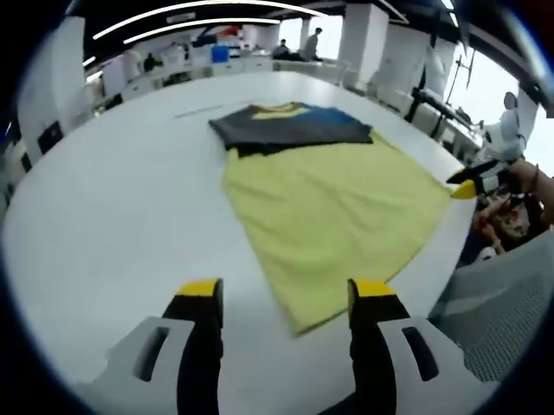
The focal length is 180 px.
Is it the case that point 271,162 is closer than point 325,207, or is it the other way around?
point 325,207

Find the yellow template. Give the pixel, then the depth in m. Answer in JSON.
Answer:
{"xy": [333, 212], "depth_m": 0.198}

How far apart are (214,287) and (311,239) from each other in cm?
10.3

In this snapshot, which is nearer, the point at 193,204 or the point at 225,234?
the point at 225,234

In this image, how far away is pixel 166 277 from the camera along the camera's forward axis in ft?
0.422

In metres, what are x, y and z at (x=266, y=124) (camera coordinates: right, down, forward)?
(-0.034, -0.150, 0.329)

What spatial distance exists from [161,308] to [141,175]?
20.2 centimetres

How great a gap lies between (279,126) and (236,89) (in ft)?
1.219

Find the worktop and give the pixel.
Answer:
[104,216]

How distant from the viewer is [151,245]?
0.481 ft

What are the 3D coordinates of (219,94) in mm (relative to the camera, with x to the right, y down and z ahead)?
(-208, -349, 494)

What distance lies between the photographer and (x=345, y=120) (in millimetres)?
387

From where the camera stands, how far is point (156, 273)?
129 mm

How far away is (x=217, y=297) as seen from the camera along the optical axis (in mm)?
87

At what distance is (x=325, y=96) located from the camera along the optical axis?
56.4cm

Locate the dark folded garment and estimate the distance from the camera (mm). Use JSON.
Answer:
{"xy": [290, 130], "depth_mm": 315}

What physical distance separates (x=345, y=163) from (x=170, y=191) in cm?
25.0

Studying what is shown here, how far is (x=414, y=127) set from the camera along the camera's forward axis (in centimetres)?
51.0

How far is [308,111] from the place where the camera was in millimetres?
401

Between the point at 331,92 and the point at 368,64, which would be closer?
the point at 331,92
